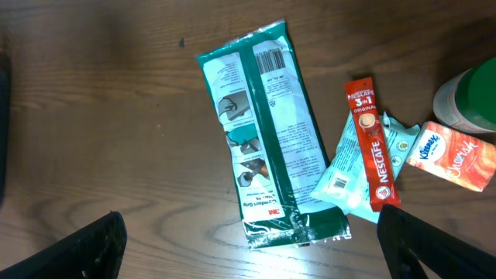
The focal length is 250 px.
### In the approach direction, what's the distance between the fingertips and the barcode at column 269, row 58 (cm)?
That'd be 28.9 centimeters.

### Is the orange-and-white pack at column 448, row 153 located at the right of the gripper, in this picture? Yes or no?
Yes

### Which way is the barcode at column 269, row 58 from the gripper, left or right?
It's right for the barcode at column 269, row 58.

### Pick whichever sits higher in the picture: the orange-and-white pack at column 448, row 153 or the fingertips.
In the picture, the orange-and-white pack at column 448, row 153 appears higher than the fingertips.

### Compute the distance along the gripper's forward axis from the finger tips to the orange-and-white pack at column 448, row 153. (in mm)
169 millimeters forward.

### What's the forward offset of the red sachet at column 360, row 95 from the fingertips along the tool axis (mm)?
About 219 millimeters along the axis.

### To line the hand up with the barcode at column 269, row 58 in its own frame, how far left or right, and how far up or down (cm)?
To line the gripper up with the barcode at column 269, row 58 in its own frame, it should move 3.0 centimeters right and 2.8 centimeters up.

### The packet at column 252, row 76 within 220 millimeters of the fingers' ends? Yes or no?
No

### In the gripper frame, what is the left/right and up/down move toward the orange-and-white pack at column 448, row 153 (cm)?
Move the gripper 21.9 centimeters right and 5.6 centimeters down.

